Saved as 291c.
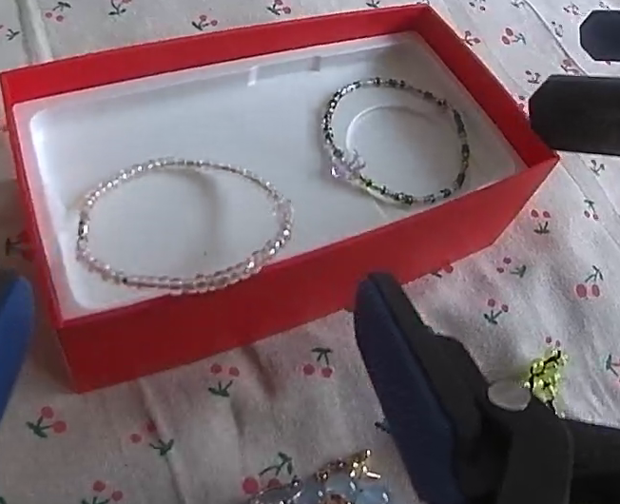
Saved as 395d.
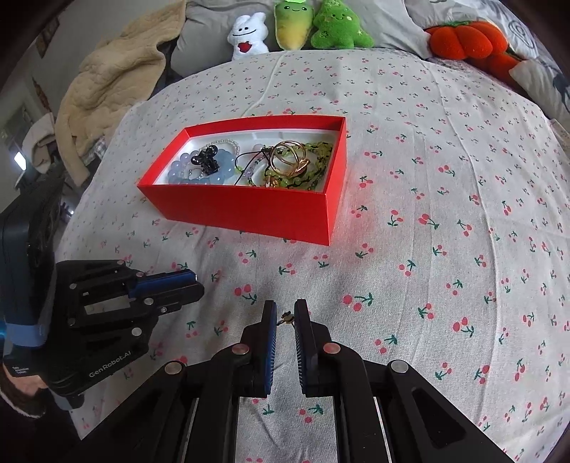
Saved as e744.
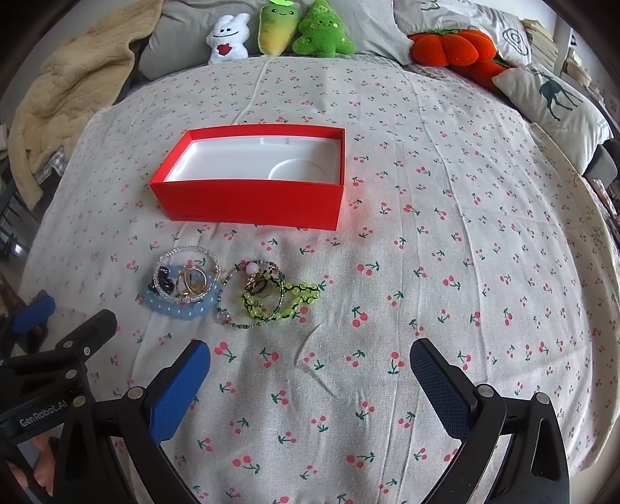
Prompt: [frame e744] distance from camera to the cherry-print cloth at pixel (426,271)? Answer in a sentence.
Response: It's 19.2 centimeters away.

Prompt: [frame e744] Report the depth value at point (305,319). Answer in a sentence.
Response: It's about 17.8 centimeters away.

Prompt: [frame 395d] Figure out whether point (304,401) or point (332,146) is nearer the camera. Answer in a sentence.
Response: I'd say point (304,401).

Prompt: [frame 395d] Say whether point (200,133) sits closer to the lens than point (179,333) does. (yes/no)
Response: no

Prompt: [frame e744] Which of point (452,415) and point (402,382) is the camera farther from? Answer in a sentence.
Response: Point (402,382) is the farther one.

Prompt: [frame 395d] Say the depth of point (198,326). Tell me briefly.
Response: About 14.9 centimeters.

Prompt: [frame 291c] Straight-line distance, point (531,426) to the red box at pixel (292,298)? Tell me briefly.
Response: 10.4 centimeters or so.

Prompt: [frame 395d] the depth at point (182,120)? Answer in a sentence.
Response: The depth is 32.5 centimeters.

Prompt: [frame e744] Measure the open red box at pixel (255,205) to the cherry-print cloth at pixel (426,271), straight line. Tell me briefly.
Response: Around 15.8 centimeters, point to point.

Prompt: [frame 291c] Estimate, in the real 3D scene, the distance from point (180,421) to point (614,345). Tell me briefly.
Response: Around 18.0 centimeters.

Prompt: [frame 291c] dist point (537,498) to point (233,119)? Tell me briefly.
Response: Straight line: 16.4 centimeters.

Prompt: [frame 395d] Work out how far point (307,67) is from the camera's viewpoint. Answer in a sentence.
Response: That's 28.9 centimeters.

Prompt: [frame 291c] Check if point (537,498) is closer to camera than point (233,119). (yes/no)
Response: yes

